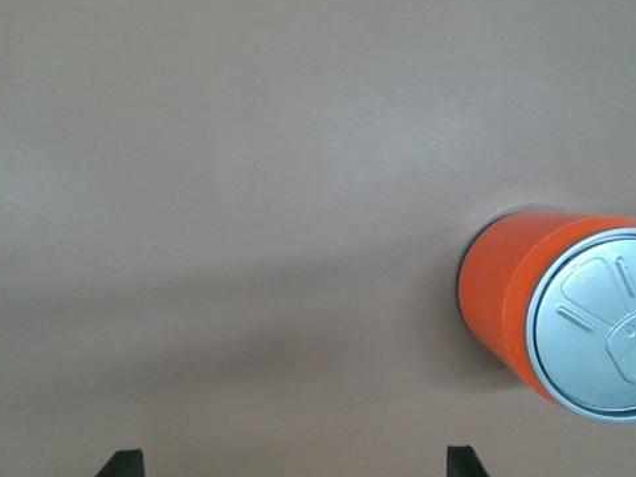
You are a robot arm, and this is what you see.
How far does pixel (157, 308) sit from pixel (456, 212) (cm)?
approximately 38 cm
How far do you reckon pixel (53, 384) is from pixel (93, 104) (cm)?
approximately 36 cm
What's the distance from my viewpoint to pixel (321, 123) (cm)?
approximately 61 cm
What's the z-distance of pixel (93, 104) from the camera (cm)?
approximately 62 cm
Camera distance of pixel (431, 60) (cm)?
approximately 60 cm
